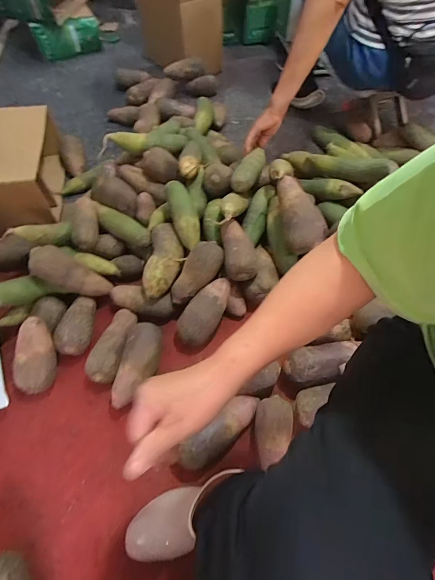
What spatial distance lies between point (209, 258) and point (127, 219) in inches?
9.42

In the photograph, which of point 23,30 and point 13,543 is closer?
point 13,543

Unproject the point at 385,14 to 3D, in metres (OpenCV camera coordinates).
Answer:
(0.401, -0.659, 0.786)

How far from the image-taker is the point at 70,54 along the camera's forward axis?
5.045 feet

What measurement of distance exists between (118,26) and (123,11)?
7.0cm

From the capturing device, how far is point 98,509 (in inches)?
22.86

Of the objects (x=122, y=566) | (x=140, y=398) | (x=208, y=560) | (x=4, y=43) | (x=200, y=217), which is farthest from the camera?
(x=4, y=43)

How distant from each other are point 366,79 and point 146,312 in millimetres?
865

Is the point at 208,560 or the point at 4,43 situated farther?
the point at 4,43

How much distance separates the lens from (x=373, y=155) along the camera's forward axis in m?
0.99

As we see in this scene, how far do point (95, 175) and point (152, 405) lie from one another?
3.052 ft

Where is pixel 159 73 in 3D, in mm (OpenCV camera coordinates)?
(-249, -925, 1402)

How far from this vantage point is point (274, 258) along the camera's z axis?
779 mm

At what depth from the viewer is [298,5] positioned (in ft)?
3.93

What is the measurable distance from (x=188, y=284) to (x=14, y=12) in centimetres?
149.0

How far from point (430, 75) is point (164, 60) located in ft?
3.75

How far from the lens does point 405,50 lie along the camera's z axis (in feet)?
2.66

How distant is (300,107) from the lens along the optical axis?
3.839 ft

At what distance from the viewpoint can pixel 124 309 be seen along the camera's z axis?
0.75m

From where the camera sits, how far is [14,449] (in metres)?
0.65

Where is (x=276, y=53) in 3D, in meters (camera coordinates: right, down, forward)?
(0.290, -1.155, 1.606)

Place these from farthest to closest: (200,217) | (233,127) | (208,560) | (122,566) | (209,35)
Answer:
1. (209,35)
2. (233,127)
3. (200,217)
4. (122,566)
5. (208,560)

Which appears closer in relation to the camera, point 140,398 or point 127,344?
point 140,398
